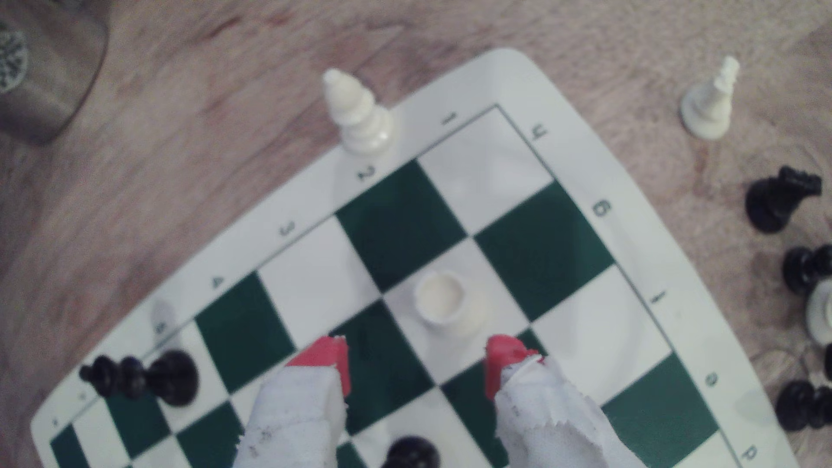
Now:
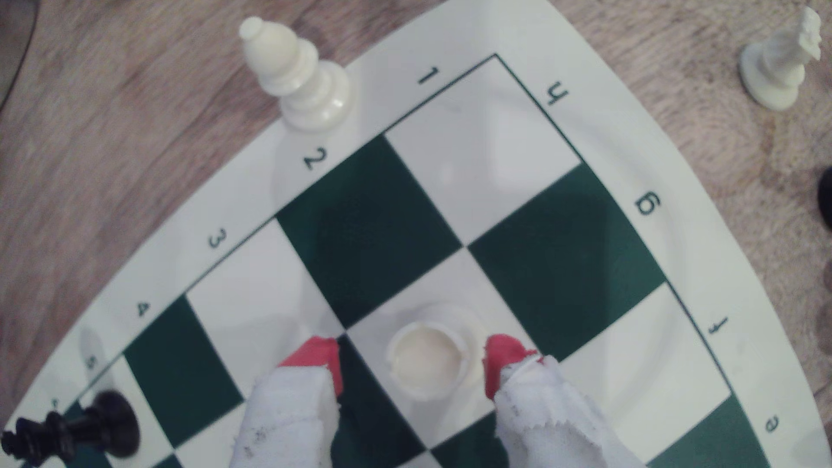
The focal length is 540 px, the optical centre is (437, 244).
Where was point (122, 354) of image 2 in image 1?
[193, 319]
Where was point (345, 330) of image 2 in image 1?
[381, 295]
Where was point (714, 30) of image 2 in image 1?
[662, 82]
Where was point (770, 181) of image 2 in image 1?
[702, 192]
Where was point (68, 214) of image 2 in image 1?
[149, 208]
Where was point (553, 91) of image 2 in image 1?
[536, 131]
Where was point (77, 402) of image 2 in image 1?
[139, 362]
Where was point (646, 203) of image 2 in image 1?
[600, 208]
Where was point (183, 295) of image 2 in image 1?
[255, 271]
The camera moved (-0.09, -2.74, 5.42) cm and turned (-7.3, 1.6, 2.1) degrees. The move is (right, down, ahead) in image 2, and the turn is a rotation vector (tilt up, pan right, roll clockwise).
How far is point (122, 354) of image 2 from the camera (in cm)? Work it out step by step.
Same point in image 1: (193, 319)
Lens distortion: too large to triangulate
Estimated depth ≈ 14.6 cm
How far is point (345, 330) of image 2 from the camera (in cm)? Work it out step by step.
Same point in image 1: (381, 295)
Lens distortion: small
Without the rotation = (381, 295) rotated by (7.3, -1.6, -2.1) degrees = (367, 228)
Disparity in y = 228 - 330 = -102 px
Pixels from centre = 228 - 244 = -16 px
Depth = (focal length · move down - pixels from centre · move ahead) / disparity = (540 · (-2.74) - (-16) · 5.42) / (-102) = (-1479.6 - (-86.72)) / (-102) = -1392.88 / (-102) = 13.7 cm
